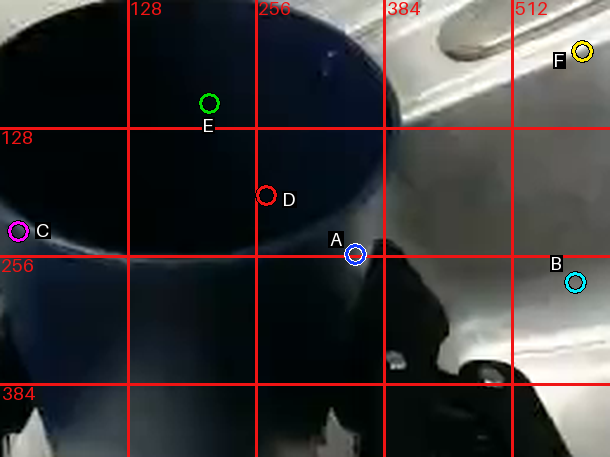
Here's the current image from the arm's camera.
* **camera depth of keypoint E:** 140 mm
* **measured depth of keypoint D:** 157 mm
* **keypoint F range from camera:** 327 mm
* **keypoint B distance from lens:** 447 mm
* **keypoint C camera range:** 79 mm
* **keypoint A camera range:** 98 mm
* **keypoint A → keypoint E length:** 63 mm
